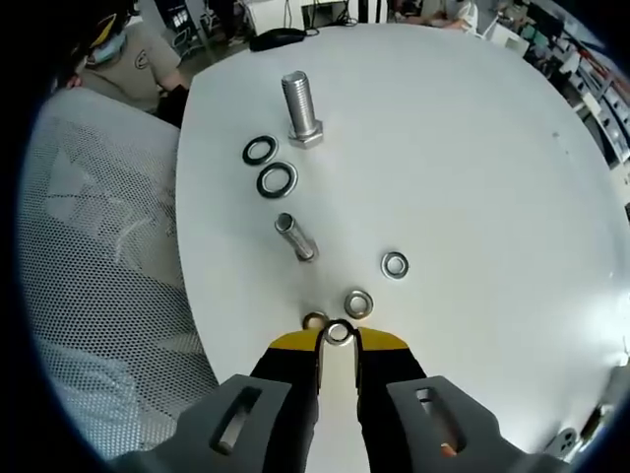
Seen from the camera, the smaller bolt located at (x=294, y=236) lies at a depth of 4.0in.
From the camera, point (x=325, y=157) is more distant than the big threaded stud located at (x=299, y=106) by 1.4in.
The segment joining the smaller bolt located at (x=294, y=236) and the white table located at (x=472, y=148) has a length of 7.9in.
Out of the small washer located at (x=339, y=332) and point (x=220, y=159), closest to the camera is the small washer located at (x=339, y=332).
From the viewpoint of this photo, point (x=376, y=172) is 6.4in away.
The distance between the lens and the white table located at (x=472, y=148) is 6.6in.
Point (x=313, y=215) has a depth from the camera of 6.1in.
